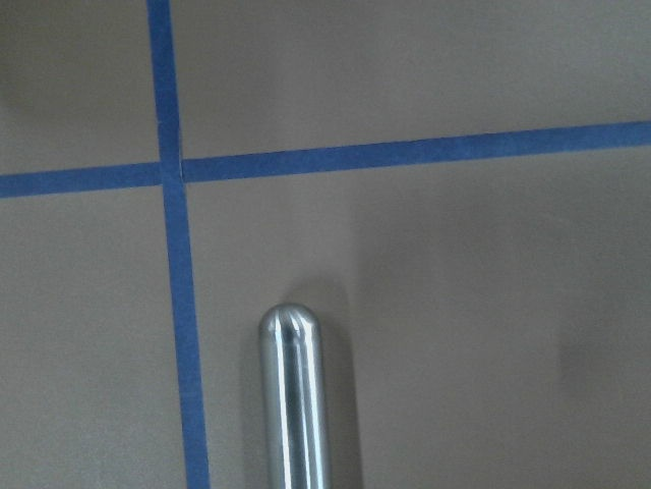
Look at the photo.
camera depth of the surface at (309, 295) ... 17.0 centimetres
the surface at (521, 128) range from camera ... 16.7 centimetres
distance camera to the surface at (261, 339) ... 16.9 centimetres
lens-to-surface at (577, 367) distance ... 16.6 centimetres
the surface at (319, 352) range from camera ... 16.9 centimetres
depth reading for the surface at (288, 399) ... 16.6 centimetres
